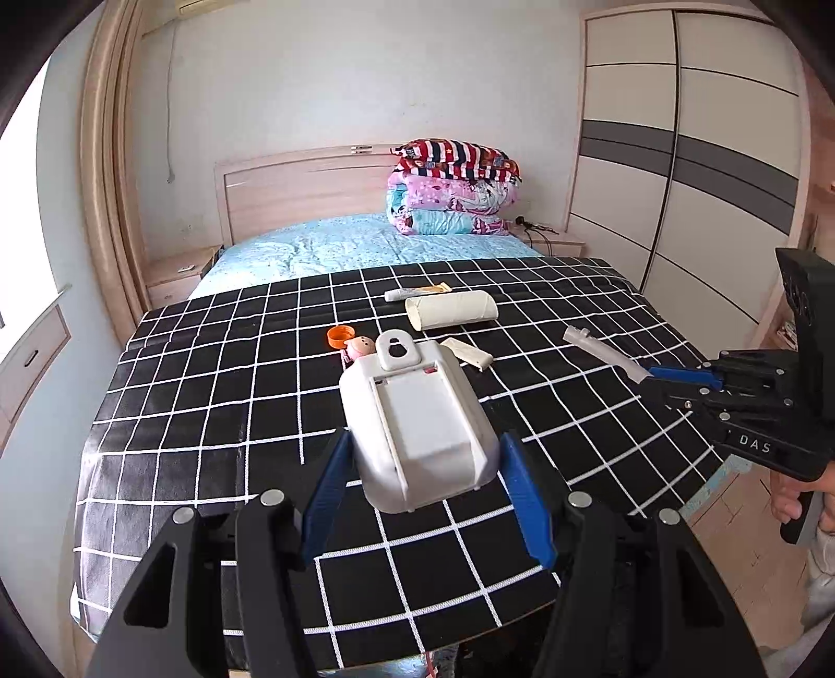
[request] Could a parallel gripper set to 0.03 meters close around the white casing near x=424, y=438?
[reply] Nope
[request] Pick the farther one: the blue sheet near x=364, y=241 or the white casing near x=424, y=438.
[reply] The blue sheet
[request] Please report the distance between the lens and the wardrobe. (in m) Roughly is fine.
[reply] 1.2 meters
